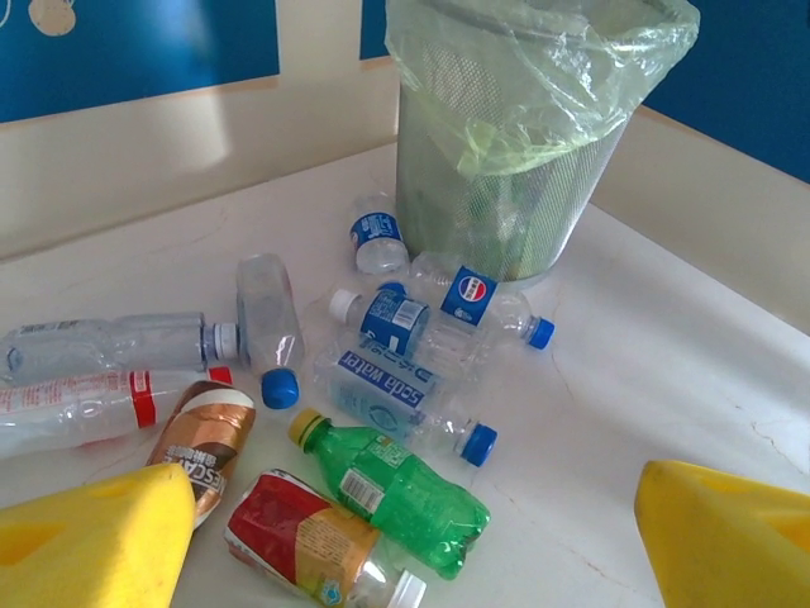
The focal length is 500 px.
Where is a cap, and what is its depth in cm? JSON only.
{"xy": [280, 383], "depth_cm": 41.2}
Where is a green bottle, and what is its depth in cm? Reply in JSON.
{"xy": [377, 480], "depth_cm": 34.2}
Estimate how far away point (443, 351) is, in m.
0.45
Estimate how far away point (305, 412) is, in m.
0.39
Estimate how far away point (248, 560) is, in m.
0.32
